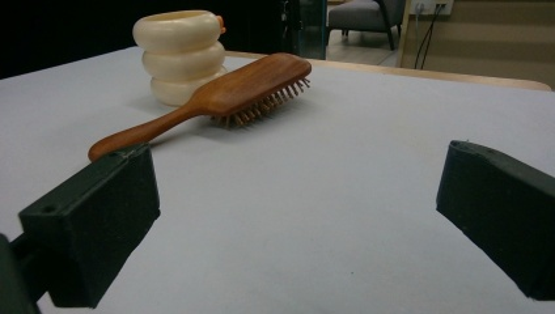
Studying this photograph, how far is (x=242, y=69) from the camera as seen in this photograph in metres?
0.316

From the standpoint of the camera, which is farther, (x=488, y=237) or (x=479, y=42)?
(x=479, y=42)

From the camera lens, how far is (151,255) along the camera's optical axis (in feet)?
0.565

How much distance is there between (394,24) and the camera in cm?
328.2

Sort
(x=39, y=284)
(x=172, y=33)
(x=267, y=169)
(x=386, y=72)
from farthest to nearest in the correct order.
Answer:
(x=386, y=72) > (x=172, y=33) > (x=267, y=169) > (x=39, y=284)

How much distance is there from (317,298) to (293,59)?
245 millimetres

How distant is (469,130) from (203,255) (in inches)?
10.06

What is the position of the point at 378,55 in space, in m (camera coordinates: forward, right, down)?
(3.066, 1.102, -1.095)

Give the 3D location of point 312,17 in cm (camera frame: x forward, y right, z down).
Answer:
(184.6, 22.9, -90.6)

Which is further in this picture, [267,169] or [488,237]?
[267,169]

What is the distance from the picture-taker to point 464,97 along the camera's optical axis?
323 mm

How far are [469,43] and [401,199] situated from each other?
1432 millimetres

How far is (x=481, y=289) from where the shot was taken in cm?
13.9

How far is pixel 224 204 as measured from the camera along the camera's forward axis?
205mm

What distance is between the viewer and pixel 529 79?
3.944 ft

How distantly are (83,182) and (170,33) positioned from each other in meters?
0.288

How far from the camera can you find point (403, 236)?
0.170m
